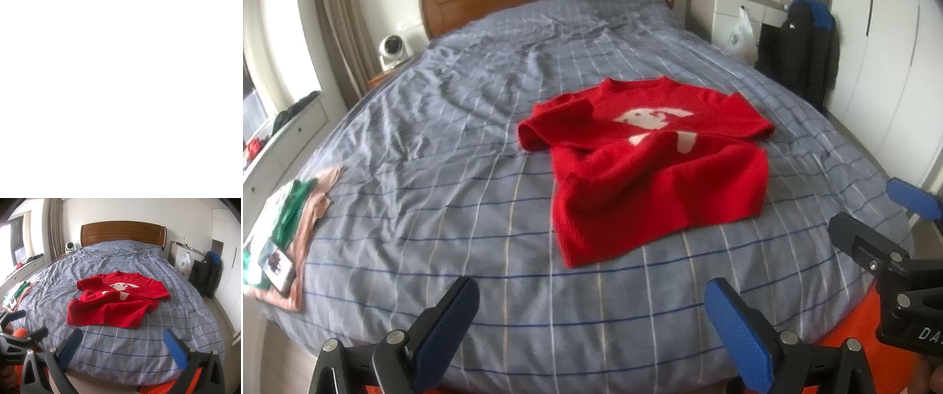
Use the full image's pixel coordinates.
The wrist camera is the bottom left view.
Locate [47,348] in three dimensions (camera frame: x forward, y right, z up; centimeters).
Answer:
(21.6, -25.5, -17.7)

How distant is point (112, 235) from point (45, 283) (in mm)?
1528

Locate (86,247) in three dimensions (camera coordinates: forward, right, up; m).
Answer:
(1.476, -0.611, 0.877)

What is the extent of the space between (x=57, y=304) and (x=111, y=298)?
24.6 cm

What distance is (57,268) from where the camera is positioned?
2.278ft

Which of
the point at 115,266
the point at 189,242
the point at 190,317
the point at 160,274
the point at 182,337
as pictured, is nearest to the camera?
the point at 182,337

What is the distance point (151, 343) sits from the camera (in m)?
0.238

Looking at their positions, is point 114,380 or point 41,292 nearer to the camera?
point 114,380

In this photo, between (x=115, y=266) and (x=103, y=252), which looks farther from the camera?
(x=103, y=252)

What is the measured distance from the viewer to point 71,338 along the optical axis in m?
0.082

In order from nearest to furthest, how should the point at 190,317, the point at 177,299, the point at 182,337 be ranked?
the point at 182,337
the point at 190,317
the point at 177,299

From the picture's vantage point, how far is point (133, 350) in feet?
0.742

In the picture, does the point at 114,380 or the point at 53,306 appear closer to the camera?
the point at 114,380

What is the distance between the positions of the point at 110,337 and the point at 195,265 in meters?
1.904

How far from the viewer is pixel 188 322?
29.6 centimetres

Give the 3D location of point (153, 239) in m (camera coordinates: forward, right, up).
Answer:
(1.489, 0.614, 1.083)

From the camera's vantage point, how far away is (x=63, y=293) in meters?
0.408

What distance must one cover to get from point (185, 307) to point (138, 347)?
29.9 cm

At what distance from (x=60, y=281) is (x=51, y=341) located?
40.2 cm

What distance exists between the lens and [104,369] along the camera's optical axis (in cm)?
19.5

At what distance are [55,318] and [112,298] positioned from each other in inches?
9.42

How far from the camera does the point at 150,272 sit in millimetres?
611

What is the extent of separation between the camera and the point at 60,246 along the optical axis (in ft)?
5.931
